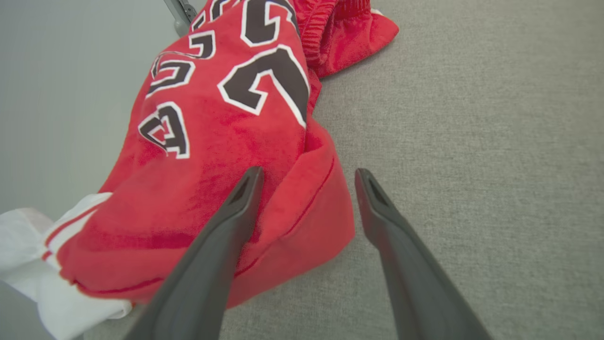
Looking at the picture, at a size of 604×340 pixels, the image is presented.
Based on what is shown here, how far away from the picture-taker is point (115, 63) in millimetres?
486

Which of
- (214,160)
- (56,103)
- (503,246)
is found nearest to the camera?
(214,160)

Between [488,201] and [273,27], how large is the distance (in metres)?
0.160

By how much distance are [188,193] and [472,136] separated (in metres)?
0.176

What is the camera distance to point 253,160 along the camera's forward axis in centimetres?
10.1

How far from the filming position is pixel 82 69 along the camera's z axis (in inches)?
16.70

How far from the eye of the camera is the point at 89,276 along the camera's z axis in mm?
81

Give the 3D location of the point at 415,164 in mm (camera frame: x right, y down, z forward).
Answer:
(76, 1, 153)

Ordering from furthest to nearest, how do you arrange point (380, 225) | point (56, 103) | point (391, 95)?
point (56, 103) → point (391, 95) → point (380, 225)

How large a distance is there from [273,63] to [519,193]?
15.8cm

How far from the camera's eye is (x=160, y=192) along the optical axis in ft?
0.331

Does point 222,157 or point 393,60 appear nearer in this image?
point 222,157

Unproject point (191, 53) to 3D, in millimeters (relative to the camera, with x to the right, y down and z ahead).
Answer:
(-66, -66, 137)

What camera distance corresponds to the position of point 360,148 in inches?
6.55

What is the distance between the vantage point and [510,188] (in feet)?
0.438

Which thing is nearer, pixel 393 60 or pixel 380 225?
pixel 380 225

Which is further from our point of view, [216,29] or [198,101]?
[216,29]

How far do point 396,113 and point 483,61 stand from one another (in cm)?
8.9

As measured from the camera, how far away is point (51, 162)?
0.381 metres

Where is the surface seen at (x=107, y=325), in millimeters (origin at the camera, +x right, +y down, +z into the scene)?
(-135, 113, 151)

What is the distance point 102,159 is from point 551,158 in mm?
663

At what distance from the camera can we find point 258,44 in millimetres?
122

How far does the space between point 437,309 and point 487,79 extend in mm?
192
